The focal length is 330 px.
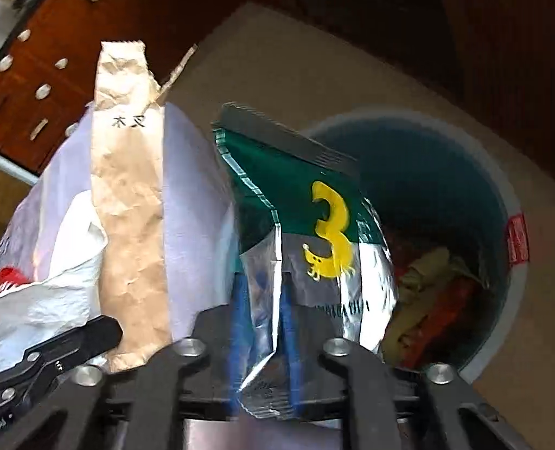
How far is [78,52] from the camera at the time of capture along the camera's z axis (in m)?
1.018

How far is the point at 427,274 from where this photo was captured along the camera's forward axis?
28.9cm

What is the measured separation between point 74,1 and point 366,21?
106.4 centimetres

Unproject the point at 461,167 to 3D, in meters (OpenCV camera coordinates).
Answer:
(0.136, -0.040, 0.215)

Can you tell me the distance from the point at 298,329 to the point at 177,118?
50.5 centimetres

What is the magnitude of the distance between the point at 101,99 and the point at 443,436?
0.192 metres

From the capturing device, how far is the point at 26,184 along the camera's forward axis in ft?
3.984

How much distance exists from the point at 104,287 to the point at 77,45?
1.326 m

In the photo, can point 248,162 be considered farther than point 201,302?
No

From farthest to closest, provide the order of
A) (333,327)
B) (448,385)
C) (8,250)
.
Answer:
(8,250) → (333,327) → (448,385)

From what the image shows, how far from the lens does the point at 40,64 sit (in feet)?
3.146

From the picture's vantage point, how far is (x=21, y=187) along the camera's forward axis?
1.180m

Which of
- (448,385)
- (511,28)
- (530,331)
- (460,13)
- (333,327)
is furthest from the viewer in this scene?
(530,331)

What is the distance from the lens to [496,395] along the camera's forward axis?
0.426 m

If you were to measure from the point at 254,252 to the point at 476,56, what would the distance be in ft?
1.661

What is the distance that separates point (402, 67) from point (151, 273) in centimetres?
74.7

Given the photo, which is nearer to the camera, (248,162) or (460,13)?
(248,162)

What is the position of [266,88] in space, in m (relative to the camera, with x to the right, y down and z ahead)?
(-0.032, -0.419, 0.962)

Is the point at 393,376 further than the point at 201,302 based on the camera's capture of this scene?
No

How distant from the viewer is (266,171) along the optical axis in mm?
109

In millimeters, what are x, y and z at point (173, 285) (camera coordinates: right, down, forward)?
(-77, 46, 238)

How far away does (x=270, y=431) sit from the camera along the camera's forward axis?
7.96 inches

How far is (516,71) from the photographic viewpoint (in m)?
0.342
